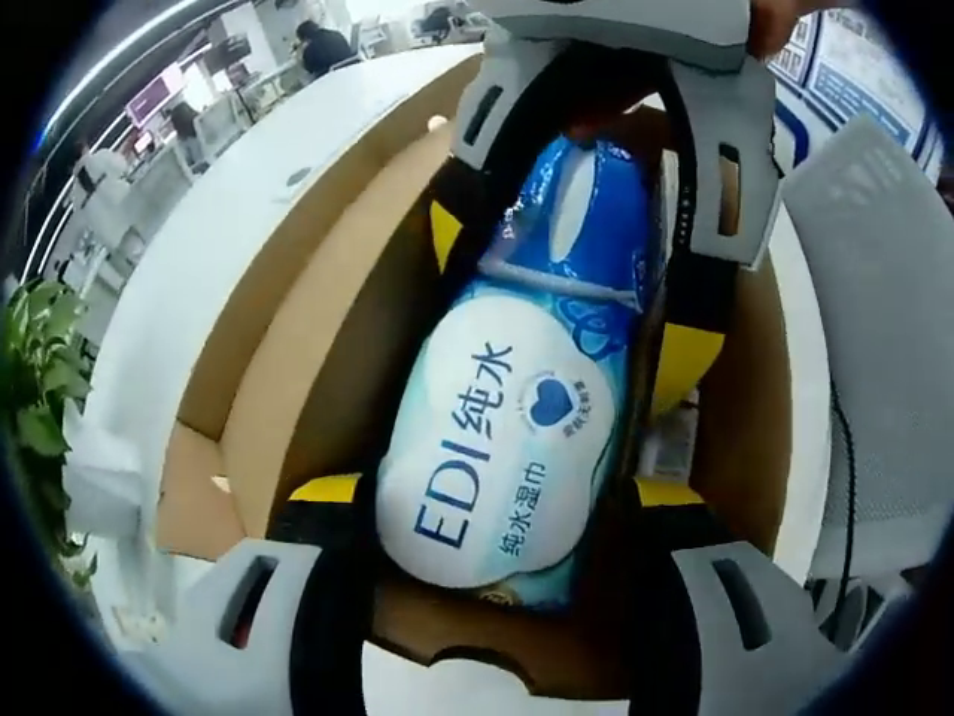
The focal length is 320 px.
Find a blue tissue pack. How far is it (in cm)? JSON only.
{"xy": [498, 461], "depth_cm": 9.9}
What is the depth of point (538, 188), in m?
0.161
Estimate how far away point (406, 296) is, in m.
0.129
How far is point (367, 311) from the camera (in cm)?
11.1
